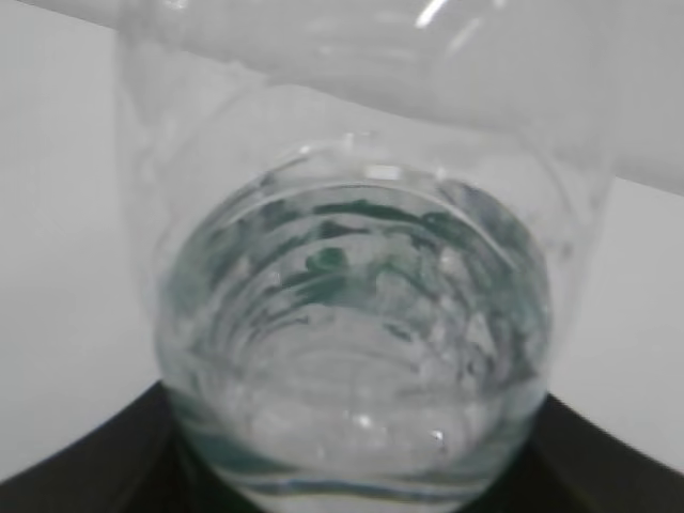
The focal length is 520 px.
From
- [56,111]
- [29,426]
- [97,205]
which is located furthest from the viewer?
[56,111]

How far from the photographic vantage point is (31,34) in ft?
1.699

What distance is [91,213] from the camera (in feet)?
0.970

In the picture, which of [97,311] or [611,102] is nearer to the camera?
[97,311]

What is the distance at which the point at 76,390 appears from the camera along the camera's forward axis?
20.3cm

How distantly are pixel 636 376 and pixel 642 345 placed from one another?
0.020 meters

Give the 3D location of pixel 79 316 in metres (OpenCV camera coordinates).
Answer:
(-0.117, 0.035, 0.233)

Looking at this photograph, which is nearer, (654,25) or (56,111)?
(654,25)

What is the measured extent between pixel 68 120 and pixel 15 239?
0.469 ft

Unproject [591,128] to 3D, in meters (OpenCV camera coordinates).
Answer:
(0.164, -0.072, 0.350)

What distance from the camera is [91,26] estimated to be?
543 mm

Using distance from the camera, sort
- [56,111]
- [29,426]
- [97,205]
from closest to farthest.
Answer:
[29,426]
[97,205]
[56,111]

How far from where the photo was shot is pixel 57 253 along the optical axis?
0.877ft

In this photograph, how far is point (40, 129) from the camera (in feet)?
1.219

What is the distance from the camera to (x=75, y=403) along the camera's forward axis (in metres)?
0.198

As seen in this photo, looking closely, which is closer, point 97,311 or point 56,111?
point 97,311

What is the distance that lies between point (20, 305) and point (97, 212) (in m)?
0.074

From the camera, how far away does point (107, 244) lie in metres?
0.275

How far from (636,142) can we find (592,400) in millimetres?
209

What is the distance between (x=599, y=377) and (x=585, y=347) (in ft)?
0.052

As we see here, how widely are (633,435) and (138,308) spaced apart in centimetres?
20.8

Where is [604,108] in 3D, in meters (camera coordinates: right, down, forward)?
(0.168, -0.083, 0.342)

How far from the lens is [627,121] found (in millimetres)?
341
